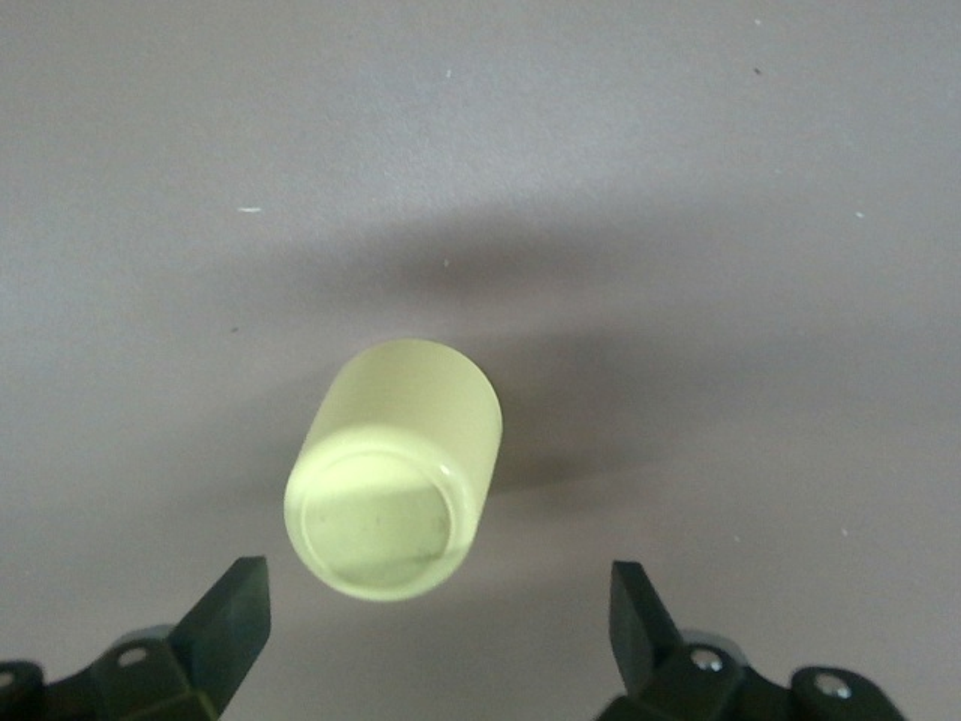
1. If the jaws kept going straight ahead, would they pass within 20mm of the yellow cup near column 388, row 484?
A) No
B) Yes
A) No
